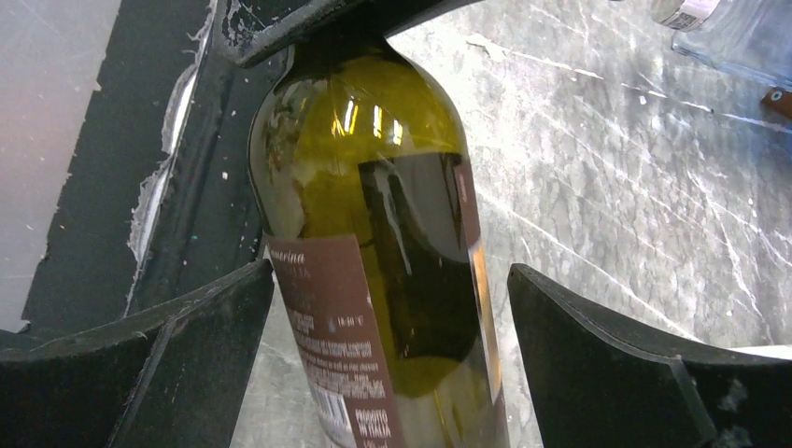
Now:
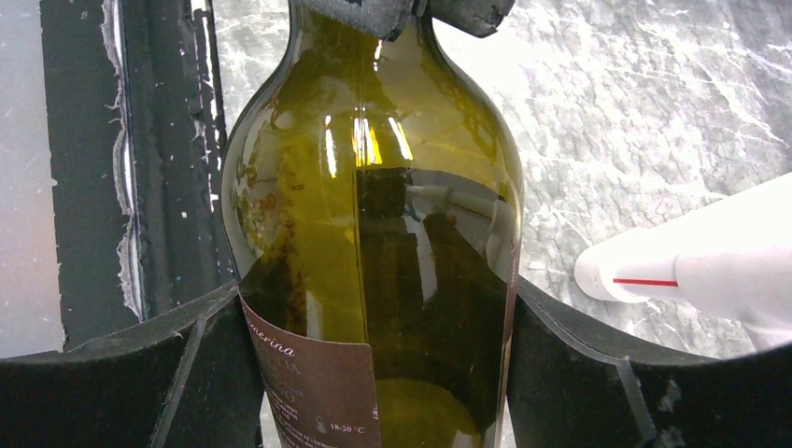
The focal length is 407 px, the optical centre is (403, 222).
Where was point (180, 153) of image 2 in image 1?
[243, 112]
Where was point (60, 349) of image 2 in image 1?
[34, 265]
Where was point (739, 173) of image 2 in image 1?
[722, 329]
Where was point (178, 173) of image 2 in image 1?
[234, 131]
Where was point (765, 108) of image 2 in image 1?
[757, 283]
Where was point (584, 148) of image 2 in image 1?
[611, 260]
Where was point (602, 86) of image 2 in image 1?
[643, 211]
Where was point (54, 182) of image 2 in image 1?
[97, 86]
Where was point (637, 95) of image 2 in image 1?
[667, 231]
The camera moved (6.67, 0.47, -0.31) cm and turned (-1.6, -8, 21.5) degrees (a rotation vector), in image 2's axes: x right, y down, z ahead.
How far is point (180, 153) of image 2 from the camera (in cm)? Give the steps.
Match in image 1: (243, 112)
Lens distortion: small
Corrected for the turn = (243, 112) rotated by (1.6, 8, -21.5) degrees = (274, 159)
Parallax in x = 274 - 180 = 94 px
Pixels from centre = 274 - 403 = -129 px
Depth = (focal length · move right - pixels from centre · move ahead) / parallax = (407 · 6.67 - (-129) · (-0.31)) / 94 = (2714.69 - 39.99) / 94 = 2674.7 / 94 = 28.5 cm
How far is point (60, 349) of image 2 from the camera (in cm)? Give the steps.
Match in image 1: (34, 265)
Lens distortion: small
Corrected for the turn = (34, 265) rotated by (1.6, 8, -21.5) degrees = (161, 358)
Parallax in x = 161 - 60 = 101 px
Pixels from centre = 161 - 403 = -242 px
Depth = (focal length · move right - pixels from centre · move ahead) / parallax = (407 · 6.67 - (-242) · (-0.31)) / 101 = (2714.69 - 75.02) / 101 = 2639.67 / 101 = 26.1 cm
